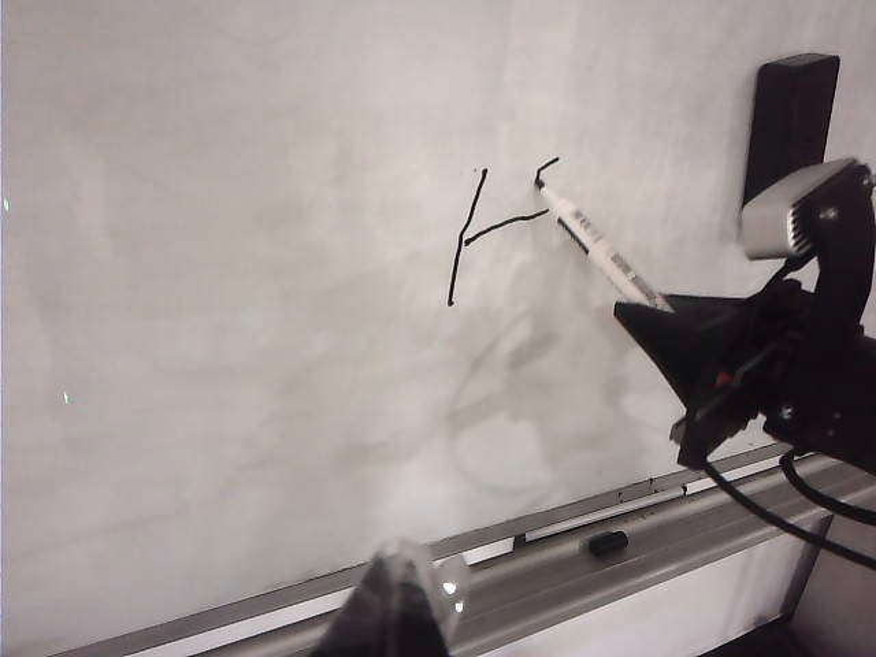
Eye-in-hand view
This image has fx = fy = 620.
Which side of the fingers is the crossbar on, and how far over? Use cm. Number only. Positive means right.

+4.6

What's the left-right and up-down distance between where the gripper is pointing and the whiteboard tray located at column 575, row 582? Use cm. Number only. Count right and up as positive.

(+11.5, -24.1)

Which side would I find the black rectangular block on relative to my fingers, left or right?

right

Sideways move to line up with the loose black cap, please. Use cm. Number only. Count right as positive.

+15.0

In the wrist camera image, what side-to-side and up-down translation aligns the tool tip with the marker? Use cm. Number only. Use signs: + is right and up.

(+10.3, +4.9)

